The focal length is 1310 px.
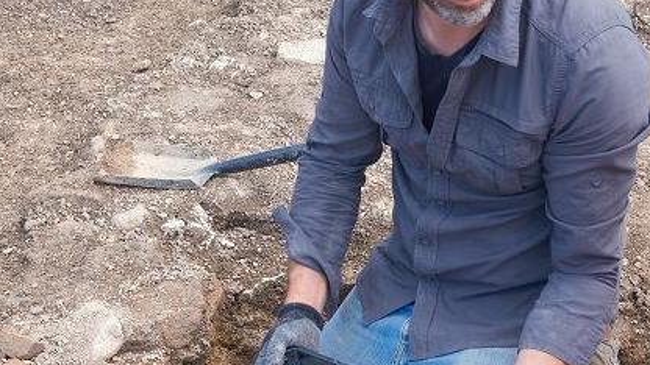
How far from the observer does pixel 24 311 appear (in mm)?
3248

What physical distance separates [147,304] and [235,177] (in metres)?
0.65

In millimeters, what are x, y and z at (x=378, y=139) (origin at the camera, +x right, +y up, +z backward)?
(125, 99, -3056)

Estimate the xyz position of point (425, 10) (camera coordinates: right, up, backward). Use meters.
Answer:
(0.21, 0.35, -2.70)

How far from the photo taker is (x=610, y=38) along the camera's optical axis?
2.59 metres

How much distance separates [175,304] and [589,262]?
108 centimetres

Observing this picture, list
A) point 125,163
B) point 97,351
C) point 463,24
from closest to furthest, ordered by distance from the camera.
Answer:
point 463,24 → point 97,351 → point 125,163

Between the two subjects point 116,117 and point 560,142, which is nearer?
point 560,142

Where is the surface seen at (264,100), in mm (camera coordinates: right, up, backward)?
(-189, 260, -4229)

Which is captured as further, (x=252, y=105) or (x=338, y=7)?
(x=252, y=105)

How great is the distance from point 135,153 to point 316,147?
989 millimetres

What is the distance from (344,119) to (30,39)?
2.30 metres

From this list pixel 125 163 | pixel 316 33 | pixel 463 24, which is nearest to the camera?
pixel 463 24

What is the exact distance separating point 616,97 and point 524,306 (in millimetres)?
576

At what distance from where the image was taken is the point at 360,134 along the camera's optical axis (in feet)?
9.86

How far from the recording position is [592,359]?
120 inches

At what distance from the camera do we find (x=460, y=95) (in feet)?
8.72

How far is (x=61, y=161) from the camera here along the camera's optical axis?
405 centimetres

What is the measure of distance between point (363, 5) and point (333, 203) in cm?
50

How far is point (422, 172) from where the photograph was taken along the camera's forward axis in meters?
2.87

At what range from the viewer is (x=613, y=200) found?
8.74ft

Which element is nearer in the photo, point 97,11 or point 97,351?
point 97,351

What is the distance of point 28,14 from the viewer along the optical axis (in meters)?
5.17
